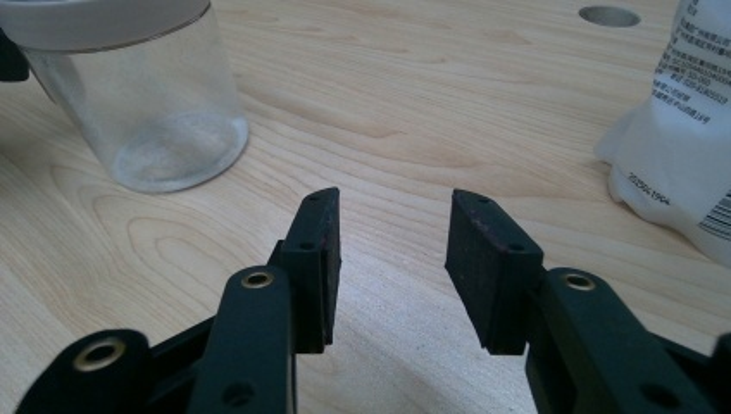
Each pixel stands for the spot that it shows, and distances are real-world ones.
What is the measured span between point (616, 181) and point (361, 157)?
125mm

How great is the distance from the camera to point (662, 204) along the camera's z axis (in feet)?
0.511

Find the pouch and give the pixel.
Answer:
(681, 130)

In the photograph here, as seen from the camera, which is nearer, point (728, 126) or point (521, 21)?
point (728, 126)

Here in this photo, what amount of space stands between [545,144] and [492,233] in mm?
156

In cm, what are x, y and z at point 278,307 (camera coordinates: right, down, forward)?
(-1.4, 1.7, 6.2)

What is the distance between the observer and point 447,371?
127mm

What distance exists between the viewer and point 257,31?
1.071 ft

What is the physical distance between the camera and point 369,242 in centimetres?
16.6

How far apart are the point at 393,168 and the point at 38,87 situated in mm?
271

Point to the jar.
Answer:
[142, 95]

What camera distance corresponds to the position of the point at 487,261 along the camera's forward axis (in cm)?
7.9

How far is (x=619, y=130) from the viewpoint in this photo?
0.587 feet

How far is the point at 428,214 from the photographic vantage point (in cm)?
17.7

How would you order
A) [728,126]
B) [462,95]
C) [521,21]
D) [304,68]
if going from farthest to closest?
[521,21] → [304,68] → [462,95] → [728,126]

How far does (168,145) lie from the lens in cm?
17.9

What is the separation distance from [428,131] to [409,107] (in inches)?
1.10

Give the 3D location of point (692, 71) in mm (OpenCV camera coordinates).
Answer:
(117, -48, 133)

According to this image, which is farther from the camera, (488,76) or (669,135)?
(488,76)
